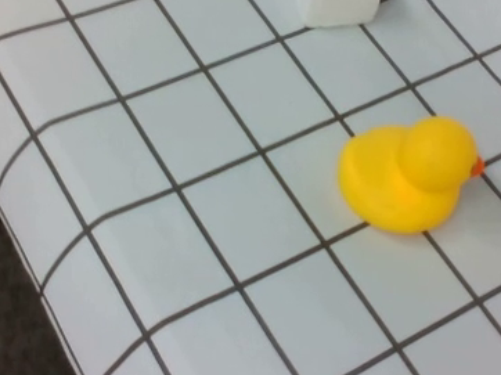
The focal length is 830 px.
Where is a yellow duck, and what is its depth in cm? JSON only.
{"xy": [403, 175], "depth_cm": 32.6}
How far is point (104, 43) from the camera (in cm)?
37.3
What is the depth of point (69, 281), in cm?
32.5
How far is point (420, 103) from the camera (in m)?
0.384
